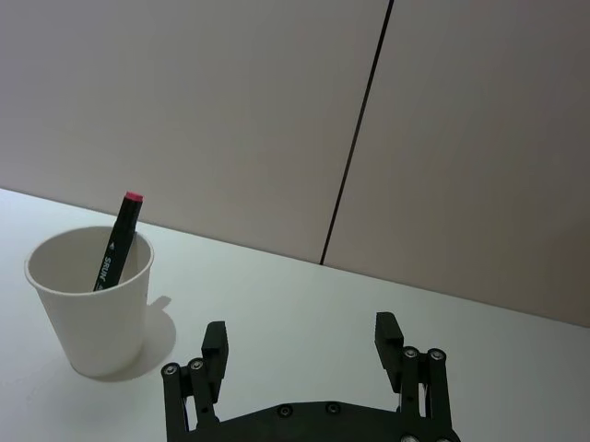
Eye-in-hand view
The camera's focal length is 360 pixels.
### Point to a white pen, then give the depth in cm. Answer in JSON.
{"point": null, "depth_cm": null}

### does the point at column 174, row 259 sit further than 61 centimetres away from the lens
Answer in JSON.
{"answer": false}

### Who is nearer to the camera, the point at column 289, row 122 or the pen? Answer in JSON.
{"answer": "pen"}

